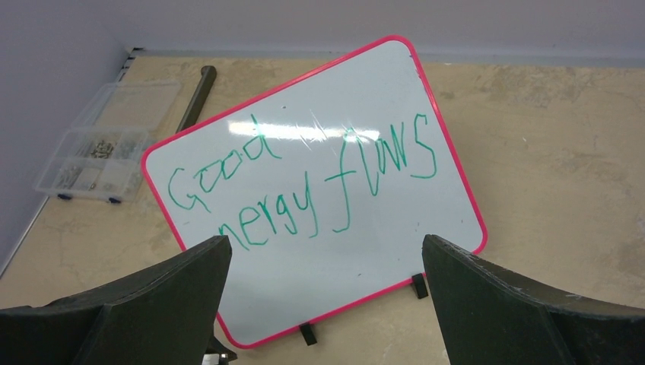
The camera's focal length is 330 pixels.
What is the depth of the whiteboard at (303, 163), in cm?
39.6
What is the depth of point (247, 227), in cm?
40.0
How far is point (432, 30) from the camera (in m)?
0.549
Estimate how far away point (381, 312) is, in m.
0.424
